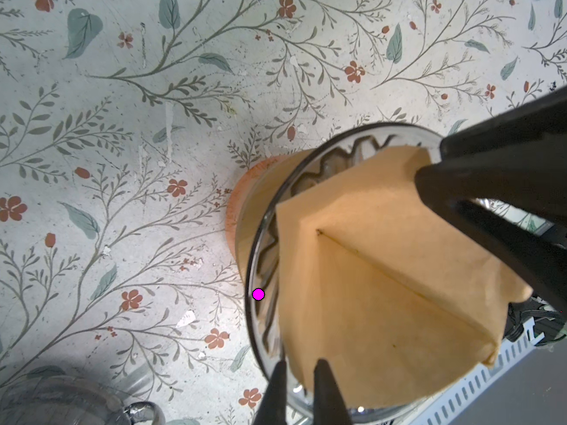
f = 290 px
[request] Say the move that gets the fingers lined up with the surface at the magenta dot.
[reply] Correction is 1.3cm left and 2.1cm up.
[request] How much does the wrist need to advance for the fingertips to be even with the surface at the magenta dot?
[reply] 1.4cm in the pointing direction.
